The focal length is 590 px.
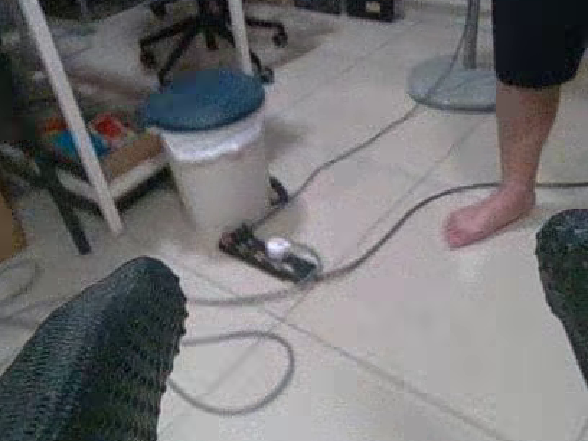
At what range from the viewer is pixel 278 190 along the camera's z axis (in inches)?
57.47

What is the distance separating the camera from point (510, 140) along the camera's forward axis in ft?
3.903

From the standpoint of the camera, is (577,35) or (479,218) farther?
(479,218)

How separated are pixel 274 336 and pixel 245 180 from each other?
14.29 inches

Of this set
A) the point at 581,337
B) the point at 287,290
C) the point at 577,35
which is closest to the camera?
the point at 581,337

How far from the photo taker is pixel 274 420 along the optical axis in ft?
3.252

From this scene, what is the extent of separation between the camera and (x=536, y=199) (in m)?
1.367

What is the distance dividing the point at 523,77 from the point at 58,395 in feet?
3.558

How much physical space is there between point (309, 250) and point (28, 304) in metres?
0.612

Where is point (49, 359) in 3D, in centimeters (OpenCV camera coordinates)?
(-2.9, 1.6, 7.0)

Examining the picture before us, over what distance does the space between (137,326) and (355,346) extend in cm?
104.1

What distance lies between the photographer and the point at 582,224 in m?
0.091

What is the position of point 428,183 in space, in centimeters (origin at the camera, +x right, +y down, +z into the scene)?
(33.6, -9.1, 145.1)

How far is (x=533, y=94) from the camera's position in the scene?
3.555 ft

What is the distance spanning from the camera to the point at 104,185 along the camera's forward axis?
1.341m

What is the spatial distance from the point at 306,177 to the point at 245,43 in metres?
0.391

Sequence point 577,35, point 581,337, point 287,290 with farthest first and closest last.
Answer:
point 287,290 → point 577,35 → point 581,337

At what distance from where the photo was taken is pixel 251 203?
134.8cm

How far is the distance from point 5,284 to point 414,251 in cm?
91.0

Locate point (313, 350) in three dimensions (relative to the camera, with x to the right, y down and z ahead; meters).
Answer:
(0.037, 0.244, 1.093)

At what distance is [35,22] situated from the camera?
112.2 cm

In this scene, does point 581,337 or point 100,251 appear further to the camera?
point 100,251

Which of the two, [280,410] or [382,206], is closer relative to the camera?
[280,410]
